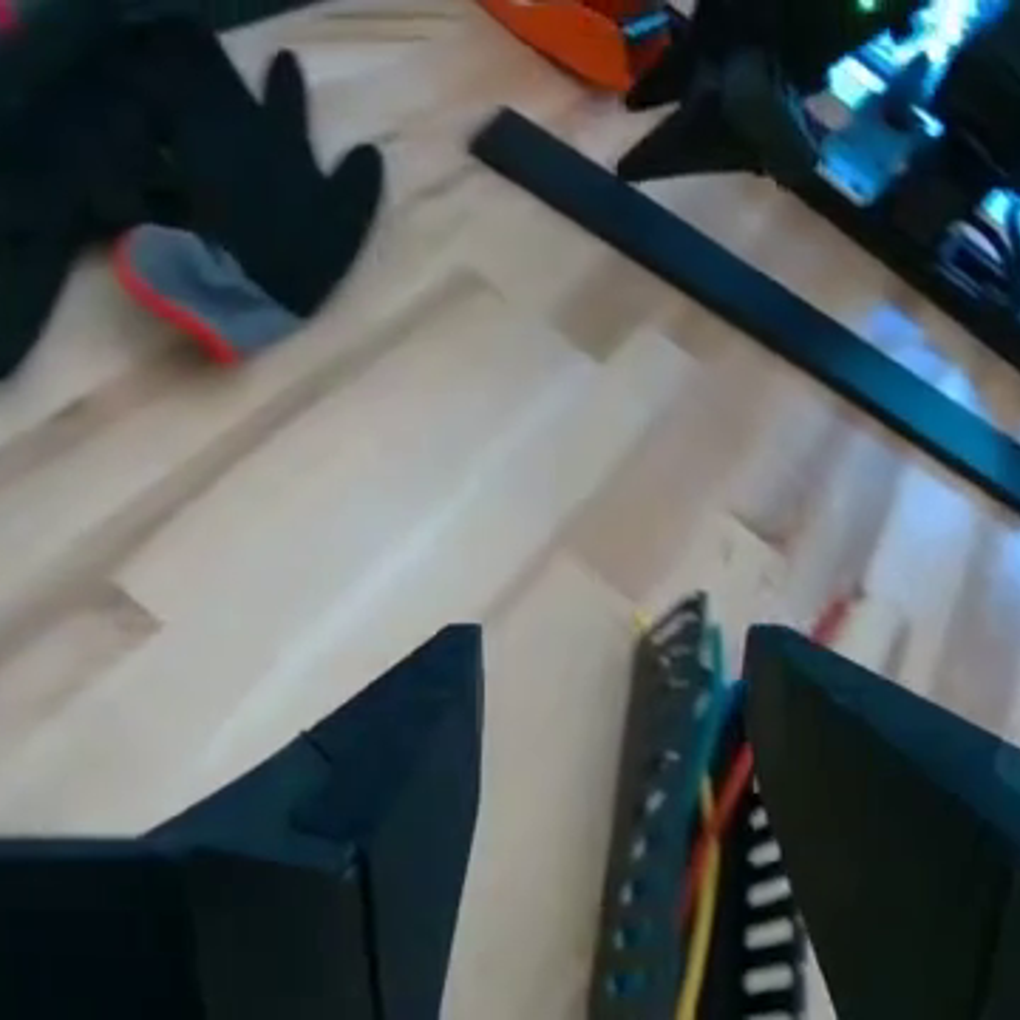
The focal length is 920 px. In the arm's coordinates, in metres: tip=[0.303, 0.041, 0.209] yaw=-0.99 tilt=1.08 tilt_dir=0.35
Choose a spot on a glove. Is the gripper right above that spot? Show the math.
Glove: pixel (35, 154)
Spot straight below the gripper: (277, 999)
Offset right in the picture ≈ -0.146 m
Offset up in the picture ≈ 0.274 m
Picture right, in the arm's axes = (cos(yaw), sin(yaw)) = (cos(-0.99), sin(-0.99)) = (0.549, -0.836)
Picture up, in the arm's axes = (-sin(yaw), cos(yaw)) = (0.836, 0.549)
Move = offset right × picture right + offset up × picture up = -0.146 × (0.549, -0.836) + 0.274 × (0.836, 0.549) = (0.149, 0.272) m
Goal = tip + move = (0.303, 0.041) + (0.149, 0.272) = (0.452, 0.313) m
Distance to move = √(0.149² + 0.272²) = 0.310 m
Lined up (within 0.02 m)? 0.310 ≥ 0.02, so no
